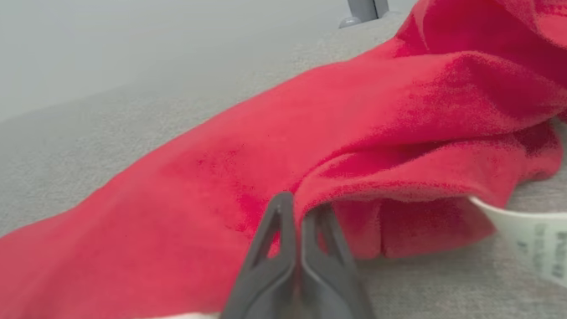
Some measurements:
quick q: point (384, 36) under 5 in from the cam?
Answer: no
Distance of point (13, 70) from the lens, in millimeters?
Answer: about 915 mm
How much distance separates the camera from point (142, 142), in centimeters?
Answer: about 30 cm
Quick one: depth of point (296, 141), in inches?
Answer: about 7 in
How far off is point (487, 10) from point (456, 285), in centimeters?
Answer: about 9 cm
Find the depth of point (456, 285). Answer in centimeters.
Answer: about 14 cm
